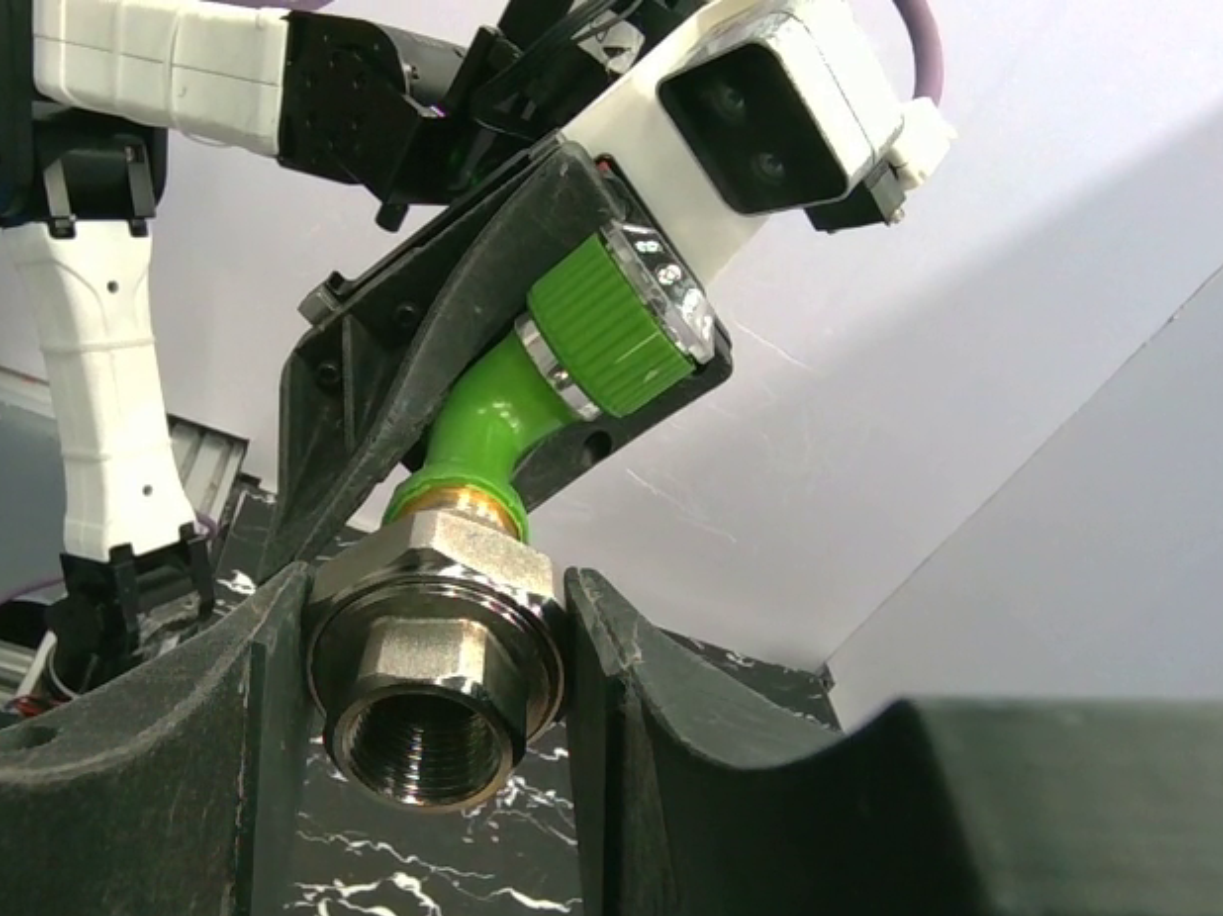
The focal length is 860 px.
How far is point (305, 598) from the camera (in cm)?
13.3
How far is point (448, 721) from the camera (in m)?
0.127
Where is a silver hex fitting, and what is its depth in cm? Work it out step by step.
Location: (434, 614)
Edges: (435, 509), (435, 810)
Apparent size = 810 - 509 = 301 px
True size ≈ 4.4 cm
Depth = focal length × true size / apparent size = 860 × 4.4 / 301 = 12.6 cm
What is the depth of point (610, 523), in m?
0.930
